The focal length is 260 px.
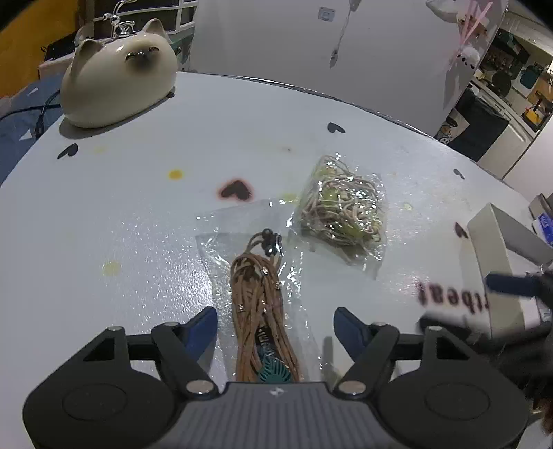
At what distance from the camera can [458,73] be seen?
0.670 m

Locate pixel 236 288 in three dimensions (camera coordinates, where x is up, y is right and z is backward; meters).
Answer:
(-0.023, -0.025, -0.162)

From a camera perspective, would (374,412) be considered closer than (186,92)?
Yes

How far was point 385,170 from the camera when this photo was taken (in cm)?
30.5

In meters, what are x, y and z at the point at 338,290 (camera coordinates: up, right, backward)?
(-0.030, 0.049, -0.199)

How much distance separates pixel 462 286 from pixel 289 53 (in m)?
0.978

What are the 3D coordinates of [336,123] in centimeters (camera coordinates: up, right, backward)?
(19.3, 9.0, -34.2)

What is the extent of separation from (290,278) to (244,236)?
4.9cm

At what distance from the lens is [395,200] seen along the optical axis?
0.903 feet

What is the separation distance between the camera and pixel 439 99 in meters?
0.811

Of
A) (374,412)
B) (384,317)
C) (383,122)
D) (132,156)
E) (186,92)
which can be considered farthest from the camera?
(383,122)

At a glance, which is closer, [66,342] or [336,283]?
[66,342]

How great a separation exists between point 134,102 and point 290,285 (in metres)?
0.288

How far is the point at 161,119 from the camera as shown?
0.269m

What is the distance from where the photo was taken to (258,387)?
6.2 cm

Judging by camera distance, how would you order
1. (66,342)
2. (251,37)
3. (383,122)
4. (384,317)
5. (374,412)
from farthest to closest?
1. (251,37)
2. (383,122)
3. (384,317)
4. (66,342)
5. (374,412)

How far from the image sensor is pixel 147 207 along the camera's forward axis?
20.0cm

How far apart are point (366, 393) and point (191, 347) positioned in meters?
0.076

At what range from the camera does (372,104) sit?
2.980ft

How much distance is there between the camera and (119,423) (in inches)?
1.60

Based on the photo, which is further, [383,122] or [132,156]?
[383,122]

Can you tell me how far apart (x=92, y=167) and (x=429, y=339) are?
307 millimetres

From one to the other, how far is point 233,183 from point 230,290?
11.3 centimetres
